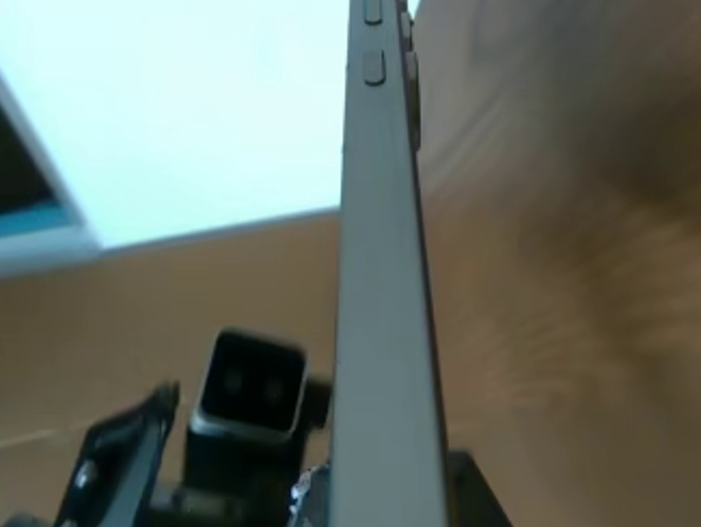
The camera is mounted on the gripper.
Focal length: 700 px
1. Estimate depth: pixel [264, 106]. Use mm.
Roughly 713 millimetres from the viewpoint.
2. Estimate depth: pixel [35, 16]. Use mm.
Roughly 534 millimetres from the viewpoint.
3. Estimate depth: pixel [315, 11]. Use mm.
Roughly 589 millimetres from the viewpoint.
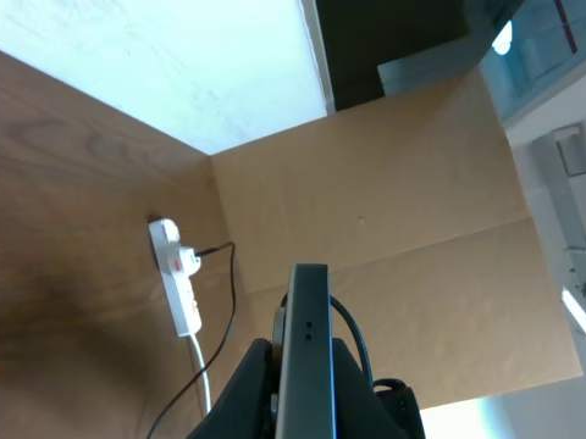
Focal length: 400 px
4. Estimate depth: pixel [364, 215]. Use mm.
Roughly 1032 millimetres from the viewpoint.
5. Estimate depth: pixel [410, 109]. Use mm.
Roughly 1018 millimetres from the viewpoint.
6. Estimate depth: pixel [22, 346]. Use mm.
Roughly 389 millimetres from the viewpoint.
